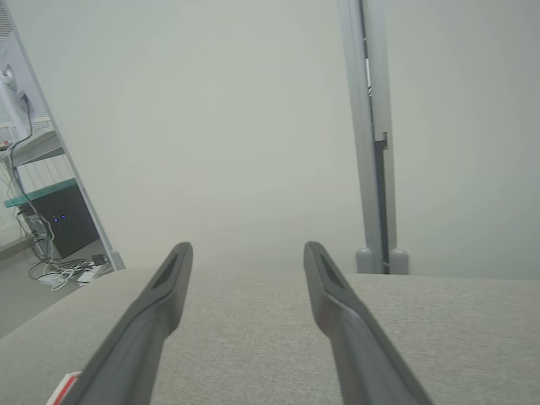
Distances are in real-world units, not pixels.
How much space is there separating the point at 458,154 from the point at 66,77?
1084 millimetres

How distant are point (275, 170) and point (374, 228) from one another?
0.273 m

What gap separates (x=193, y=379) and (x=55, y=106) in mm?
1073

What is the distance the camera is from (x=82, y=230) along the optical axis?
2119mm

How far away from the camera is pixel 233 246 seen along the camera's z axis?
846 mm

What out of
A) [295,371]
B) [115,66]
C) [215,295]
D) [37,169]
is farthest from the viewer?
[37,169]

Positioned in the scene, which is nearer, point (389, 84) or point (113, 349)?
point (113, 349)

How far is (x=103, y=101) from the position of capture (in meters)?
0.824

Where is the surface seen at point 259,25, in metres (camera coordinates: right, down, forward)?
(-0.025, -0.368, 0.603)

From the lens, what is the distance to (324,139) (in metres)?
0.638

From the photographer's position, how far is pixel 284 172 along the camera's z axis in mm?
699

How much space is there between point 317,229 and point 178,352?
50.0cm

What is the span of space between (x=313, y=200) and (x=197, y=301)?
40.6 centimetres

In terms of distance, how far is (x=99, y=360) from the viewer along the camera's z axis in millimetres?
55

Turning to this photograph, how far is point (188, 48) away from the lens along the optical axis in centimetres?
67.3

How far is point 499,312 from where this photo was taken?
10.81 inches

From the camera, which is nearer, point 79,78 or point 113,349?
point 113,349

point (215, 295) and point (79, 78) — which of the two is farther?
point (79, 78)

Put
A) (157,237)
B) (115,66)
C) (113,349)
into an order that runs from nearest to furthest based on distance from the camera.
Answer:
(113,349)
(115,66)
(157,237)

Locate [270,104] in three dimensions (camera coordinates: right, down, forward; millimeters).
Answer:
(-2, -221, 653)

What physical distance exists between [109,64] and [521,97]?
0.935 metres

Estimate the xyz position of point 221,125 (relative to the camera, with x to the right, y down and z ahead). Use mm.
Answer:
(-128, -197, 715)

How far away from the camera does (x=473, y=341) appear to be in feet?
0.792
